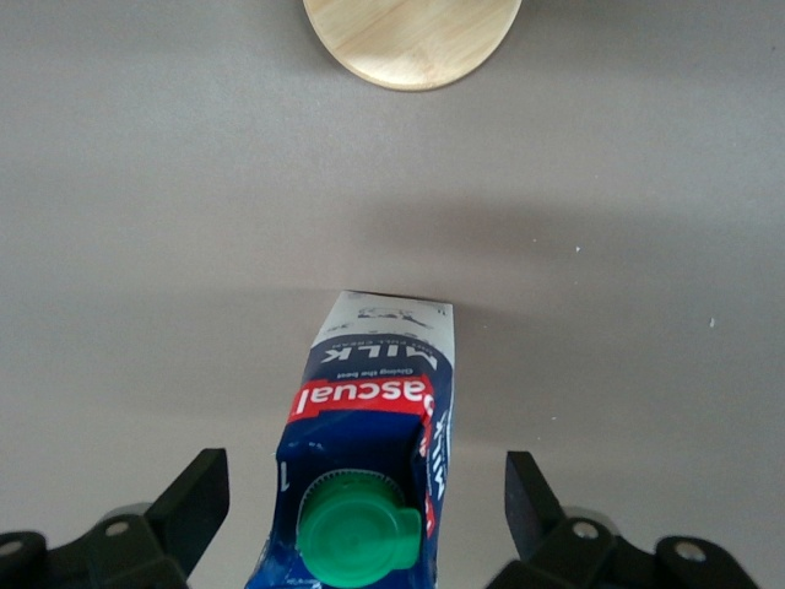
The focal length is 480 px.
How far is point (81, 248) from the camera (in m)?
0.322
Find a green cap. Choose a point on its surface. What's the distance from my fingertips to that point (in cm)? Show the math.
Where the fingertips would meet: at (366, 479), depth ≈ 16.4 cm
Green cap: at (358, 534), depth ≈ 13.1 cm
Forward = object depth − fingertip depth = 13.1 − 16.4 = -3.3 cm
Right of the fingertips ≈ 0.0 cm
Down from the fingertips ≈ 0.3 cm
Straight-line distance = √(forward² + right² + down²) = √((-3.3)² + 0.0² + 0.3²) = 3.3 cm
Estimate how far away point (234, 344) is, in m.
0.334
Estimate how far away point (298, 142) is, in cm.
29.6
